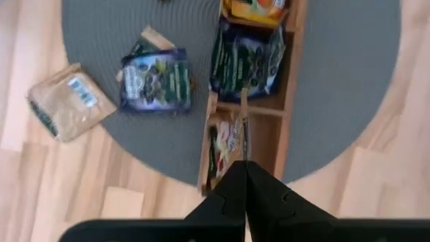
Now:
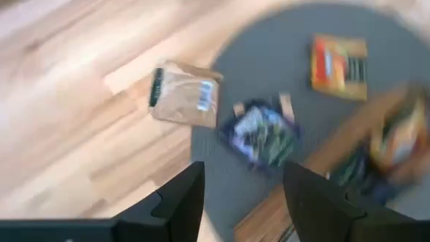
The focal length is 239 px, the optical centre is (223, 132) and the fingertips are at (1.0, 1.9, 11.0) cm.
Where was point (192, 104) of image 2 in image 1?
[81, 107]
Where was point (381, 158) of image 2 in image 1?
[261, 14]
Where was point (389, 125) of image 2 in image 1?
out of view
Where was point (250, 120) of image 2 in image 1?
[132, 79]
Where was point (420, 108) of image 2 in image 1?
out of view
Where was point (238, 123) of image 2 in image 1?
[126, 90]
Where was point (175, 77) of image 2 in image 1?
[48, 98]
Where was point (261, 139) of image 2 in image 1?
[155, 85]
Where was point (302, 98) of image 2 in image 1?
[162, 18]
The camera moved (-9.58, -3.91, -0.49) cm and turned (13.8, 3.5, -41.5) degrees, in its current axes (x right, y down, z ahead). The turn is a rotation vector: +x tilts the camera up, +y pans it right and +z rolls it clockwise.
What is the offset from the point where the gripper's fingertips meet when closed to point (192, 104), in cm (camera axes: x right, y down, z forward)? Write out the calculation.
In image 1: (81, 107)
Lens distortion: small
Corrected for the turn = (81, 107) rotated by (-13.8, -3.5, 41.5) degrees = (101, 68)
Shift in x = 101 - 192 = -91 px
Pixels from centre = 101 - 223 = -122 px
Depth = (focal length * move right - pixels from centre * move ahead) / shift = (239 * (-9.58) - (-122) * (-0.49)) / (-91) = (-2289.62 - 59.78) / (-91) = -2349.4 / (-91) = 25.8 cm
Right of the camera = (x - centre x) * depth / focal length = (192 - 223) * 25.8 / 239 = -3.3 cm
Down from the camera = (y - centre y) * depth / focal length = (104 - 132) * 25.8 / 239 = -3.0 cm
Offset = (right, down, depth) - fingertips = (-3.3, -3.0, 25.8) - (1.0, 1.9, 11.0) = (-4.3, -4.9, 14.8) cm
Between the fingers? no
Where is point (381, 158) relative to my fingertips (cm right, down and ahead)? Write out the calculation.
In image 1: (261, 14)
Lens distortion: small
Corrected for the turn = (261, 14) rotated by (-13.8, -3.5, 41.5) degrees = (289, 120)
Shift in x = 289 - 381 = -92 px
Pixels from centre = 289 - 223 = 66 px
Depth = (focal length * move right - pixels from centre * move ahead) / shift = (239 * (-9.58) - 66 * (-0.49)) / (-92) = (-2289.62 - (-32.34)) / (-92) = -2257.28 / (-92) = 24.5 cm
Right of the camera ~ 16.4 cm
Down from the camera ~ 2.8 cm
Offset = (right, down, depth) - fingertips = (16.4, 2.8, 24.5) - (1.0, 1.9, 11.0) = (15.4, 0.9, 13.5) cm
Between the fingers? no
